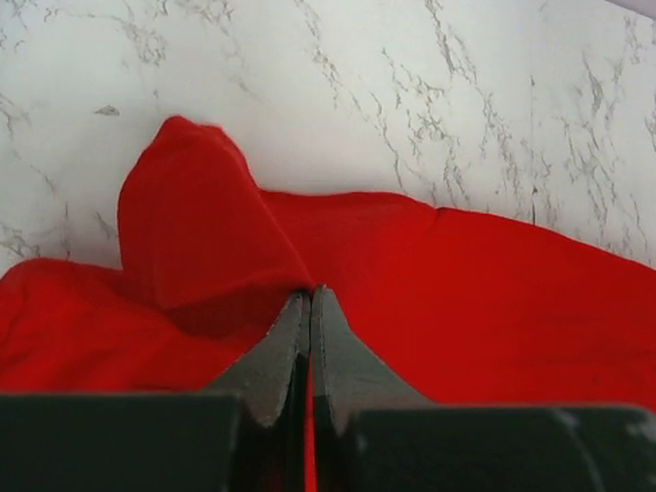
> What distance is the surface at <16, 102> from the camera at? Use centimetres. A rough figure will do.
Approx. 25 centimeters
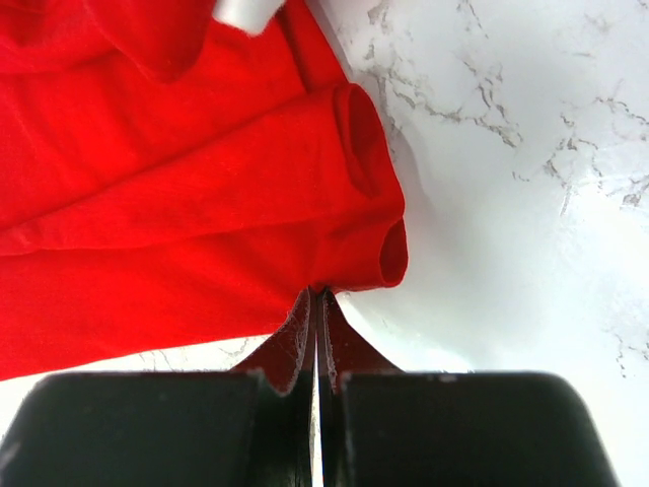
> What distance is the surface at <124, 42> from the camera at? Use centimetres. A rough figure will do.
Approx. 8 centimeters
